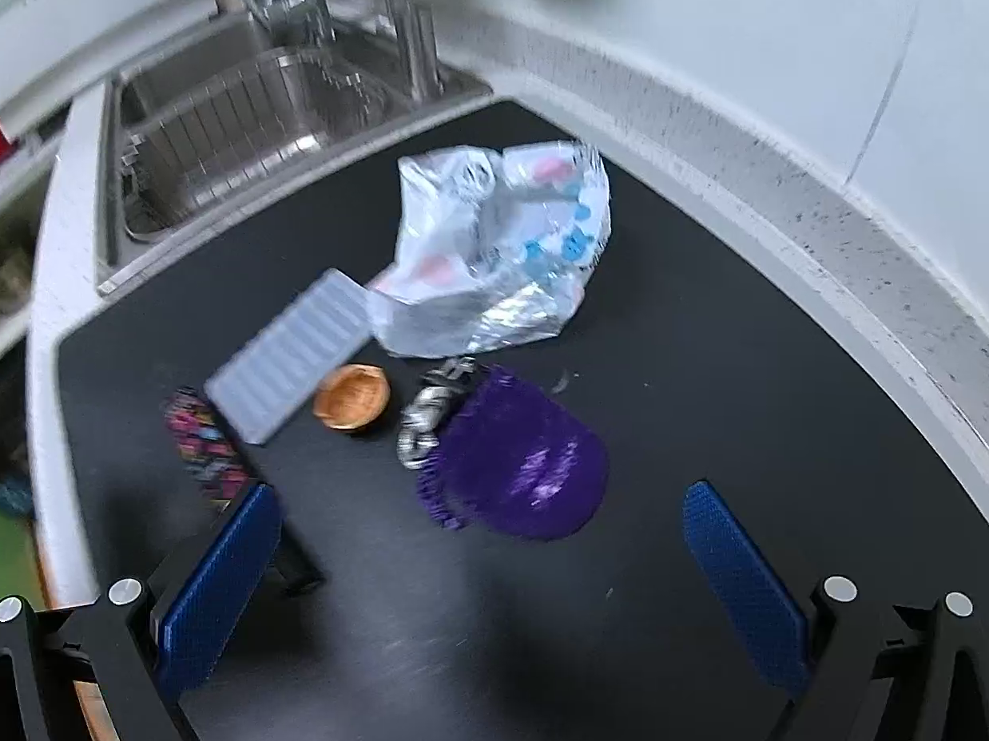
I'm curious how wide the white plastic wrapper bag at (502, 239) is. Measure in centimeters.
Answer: Just about 10.3 centimetres.
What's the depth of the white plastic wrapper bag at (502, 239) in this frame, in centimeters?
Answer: 25.1 centimetres.
